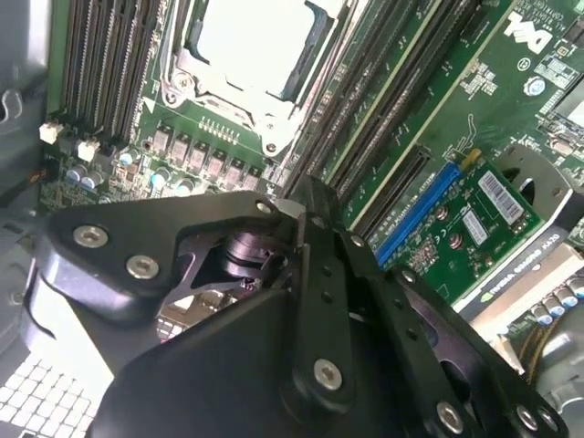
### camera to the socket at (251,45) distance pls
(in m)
About 0.157 m

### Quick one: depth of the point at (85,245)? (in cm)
About 7.2 cm

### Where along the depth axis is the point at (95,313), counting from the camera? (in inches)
About 2.8 in

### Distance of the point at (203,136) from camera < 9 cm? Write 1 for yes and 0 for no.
0

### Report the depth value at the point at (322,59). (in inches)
About 6.3 in

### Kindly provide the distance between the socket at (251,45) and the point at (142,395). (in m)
About 0.145 m

